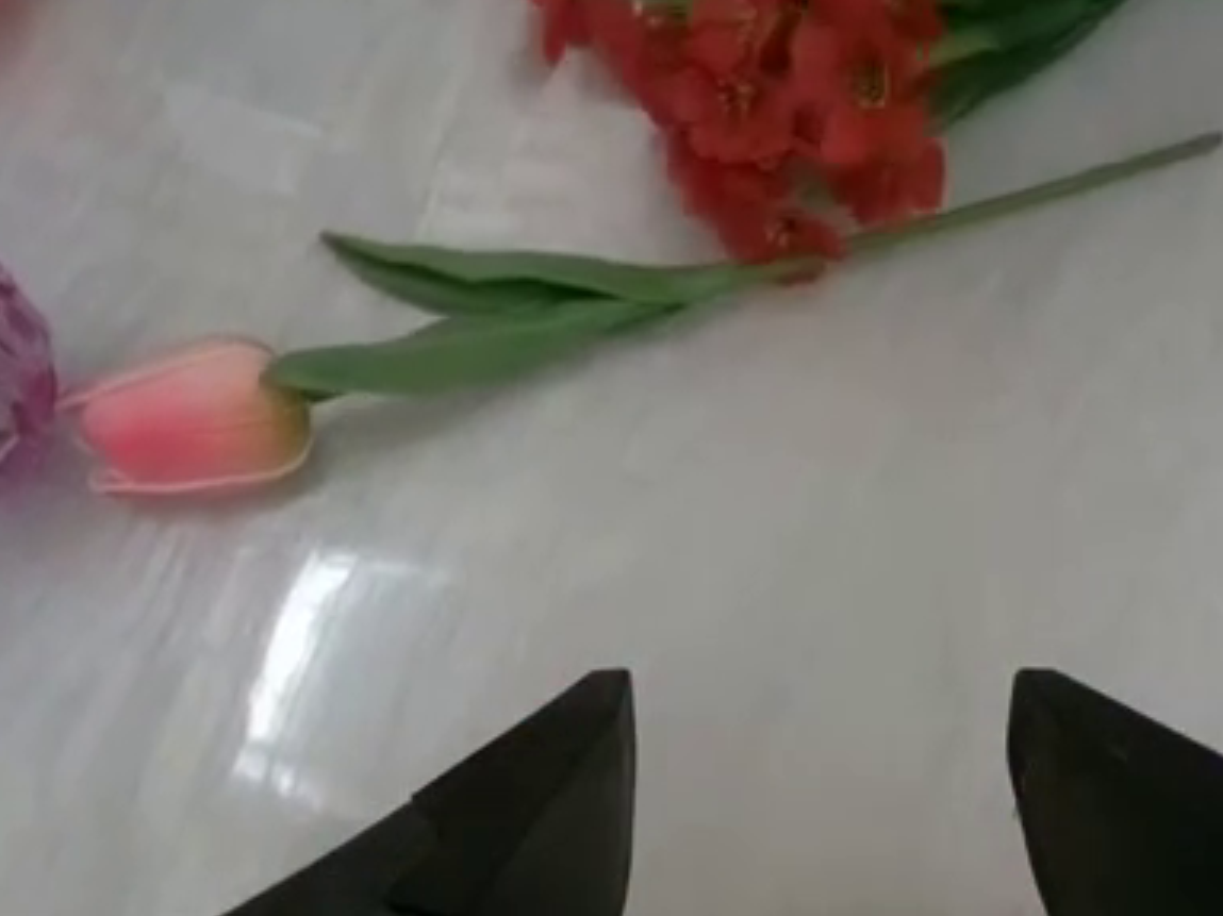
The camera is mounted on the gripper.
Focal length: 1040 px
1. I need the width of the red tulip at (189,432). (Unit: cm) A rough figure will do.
4cm
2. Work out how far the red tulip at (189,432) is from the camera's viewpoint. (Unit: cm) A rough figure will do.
21cm
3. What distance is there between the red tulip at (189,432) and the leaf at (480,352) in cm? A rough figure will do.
7cm
